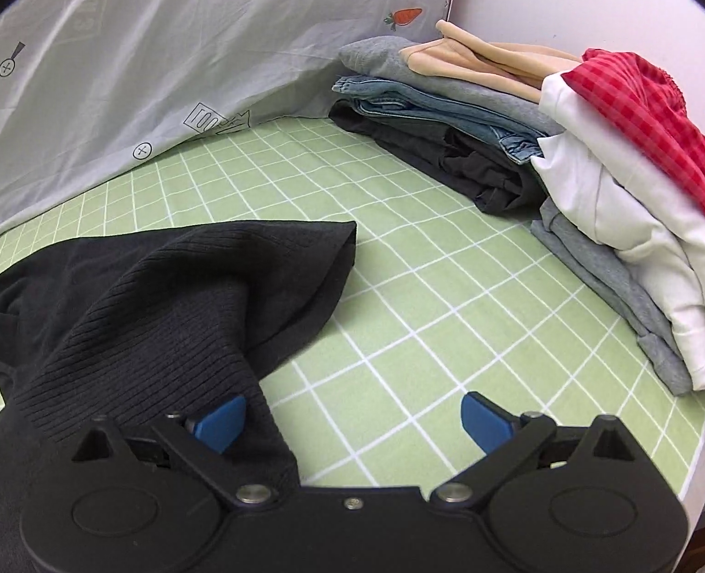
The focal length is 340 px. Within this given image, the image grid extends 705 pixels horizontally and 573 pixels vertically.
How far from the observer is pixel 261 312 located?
0.206 meters

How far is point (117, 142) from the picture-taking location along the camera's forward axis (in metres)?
0.374

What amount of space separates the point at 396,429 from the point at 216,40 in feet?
1.621

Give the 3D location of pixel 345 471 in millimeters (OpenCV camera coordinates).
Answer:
(-4, 93, 154)

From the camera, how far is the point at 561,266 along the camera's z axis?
282mm

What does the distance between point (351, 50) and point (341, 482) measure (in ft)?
1.400

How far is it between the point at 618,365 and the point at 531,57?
0.972 ft

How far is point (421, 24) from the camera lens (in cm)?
43.9

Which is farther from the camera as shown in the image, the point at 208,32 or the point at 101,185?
the point at 101,185

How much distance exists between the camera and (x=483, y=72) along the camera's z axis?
284 millimetres

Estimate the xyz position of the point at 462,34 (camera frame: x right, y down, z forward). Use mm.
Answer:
(112, -267, 273)

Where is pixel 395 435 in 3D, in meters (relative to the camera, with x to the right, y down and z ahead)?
(0.023, 0.079, 0.169)

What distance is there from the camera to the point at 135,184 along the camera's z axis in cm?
36.2

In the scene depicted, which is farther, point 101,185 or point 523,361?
point 101,185

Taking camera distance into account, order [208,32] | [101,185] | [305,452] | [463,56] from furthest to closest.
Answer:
[101,185], [208,32], [463,56], [305,452]

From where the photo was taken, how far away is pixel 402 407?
18.2 centimetres

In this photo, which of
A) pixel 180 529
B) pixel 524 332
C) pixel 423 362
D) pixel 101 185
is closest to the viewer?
pixel 180 529

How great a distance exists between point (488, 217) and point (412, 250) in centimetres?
11.1

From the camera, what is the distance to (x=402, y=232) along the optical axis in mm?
297

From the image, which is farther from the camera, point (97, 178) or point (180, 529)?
point (97, 178)

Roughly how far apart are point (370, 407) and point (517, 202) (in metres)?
0.250

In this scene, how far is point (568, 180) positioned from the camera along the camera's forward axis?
23.0cm

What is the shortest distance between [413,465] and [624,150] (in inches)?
9.86
